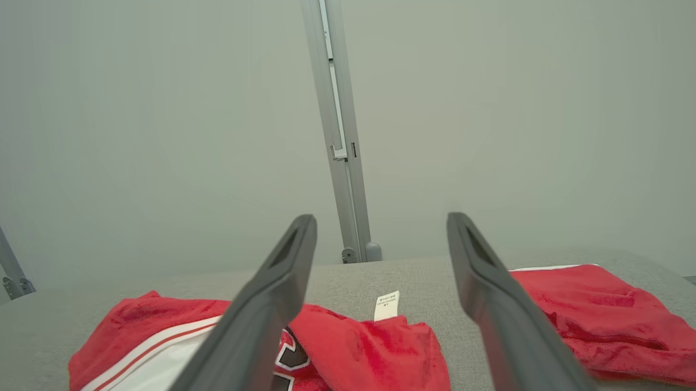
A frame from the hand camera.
the point at (x=434, y=312) z distance from camera:
357 mm
true distance the point at (x=1, y=259) to the point at (x=267, y=85):
956 mm
further back: the point at (x=573, y=257) or the point at (x=54, y=38):
the point at (x=54, y=38)
